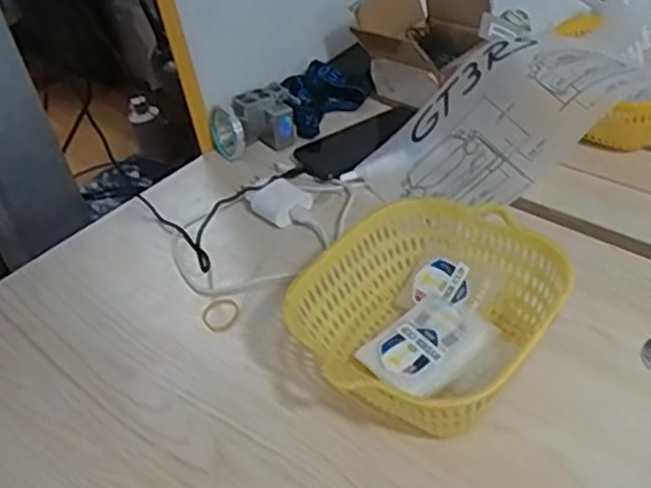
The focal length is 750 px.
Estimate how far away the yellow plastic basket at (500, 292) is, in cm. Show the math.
Opposite edges: (500, 206), (349, 397)
Physical size ≈ 16.5 cm
Size in pixels = √((500 − 349)² + (397 − 206)²) = 243 px
Depth = focal length × physical size ÷ size in pixels = 750 × 16.5 ÷ 243 = 50.9 cm
